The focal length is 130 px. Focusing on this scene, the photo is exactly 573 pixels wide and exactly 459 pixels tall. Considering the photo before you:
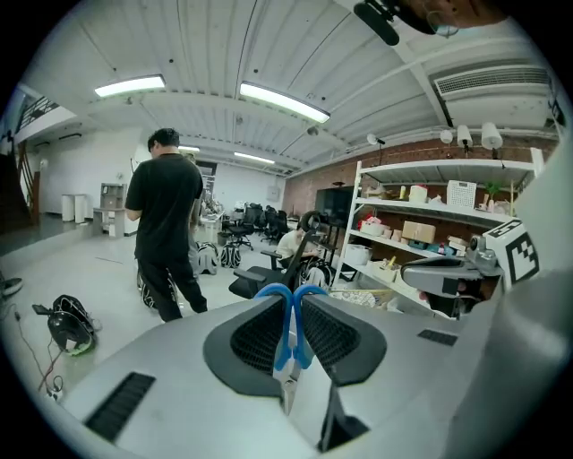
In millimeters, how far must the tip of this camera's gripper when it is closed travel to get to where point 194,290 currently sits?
1290

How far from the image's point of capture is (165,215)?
65.3cm

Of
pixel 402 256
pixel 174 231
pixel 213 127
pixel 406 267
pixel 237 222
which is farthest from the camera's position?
pixel 237 222

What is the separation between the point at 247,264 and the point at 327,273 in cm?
142.8

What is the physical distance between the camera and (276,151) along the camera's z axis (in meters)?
3.616

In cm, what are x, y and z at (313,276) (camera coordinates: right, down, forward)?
(34.7, 65.7, 180.3)

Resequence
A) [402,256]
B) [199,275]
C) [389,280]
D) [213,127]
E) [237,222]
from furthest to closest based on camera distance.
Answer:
[237,222], [213,127], [199,275], [402,256], [389,280]

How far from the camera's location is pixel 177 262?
0.798 m

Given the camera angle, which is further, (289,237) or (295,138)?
(295,138)

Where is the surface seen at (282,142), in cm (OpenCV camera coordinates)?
(-15.9, -217.5, 306.7)

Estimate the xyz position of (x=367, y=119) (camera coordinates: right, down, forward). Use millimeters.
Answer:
(1244, -1735, 1610)

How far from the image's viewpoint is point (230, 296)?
146.6cm

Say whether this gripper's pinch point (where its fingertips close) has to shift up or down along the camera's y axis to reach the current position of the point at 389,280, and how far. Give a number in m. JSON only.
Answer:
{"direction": "down", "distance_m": 0.456}

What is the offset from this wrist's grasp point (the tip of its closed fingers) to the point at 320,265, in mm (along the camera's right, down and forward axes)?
(468, 488, 1827)

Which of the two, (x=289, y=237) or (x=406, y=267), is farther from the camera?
(x=289, y=237)

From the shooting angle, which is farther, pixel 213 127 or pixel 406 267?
pixel 213 127

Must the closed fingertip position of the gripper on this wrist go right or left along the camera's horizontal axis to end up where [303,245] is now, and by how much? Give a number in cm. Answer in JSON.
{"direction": "right", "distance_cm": 9.1}

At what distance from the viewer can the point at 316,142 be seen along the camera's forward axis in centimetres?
273.1

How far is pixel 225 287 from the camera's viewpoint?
63.68 inches

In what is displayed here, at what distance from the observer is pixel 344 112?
1610 millimetres

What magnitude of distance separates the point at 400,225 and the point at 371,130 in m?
1.708

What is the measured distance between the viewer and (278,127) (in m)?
2.394

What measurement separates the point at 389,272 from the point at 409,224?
19.82 inches

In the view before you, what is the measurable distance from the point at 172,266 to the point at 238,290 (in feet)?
1.744

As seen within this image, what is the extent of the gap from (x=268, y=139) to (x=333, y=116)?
1732 millimetres

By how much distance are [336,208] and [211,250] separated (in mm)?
2137

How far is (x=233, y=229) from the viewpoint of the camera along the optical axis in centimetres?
307.4
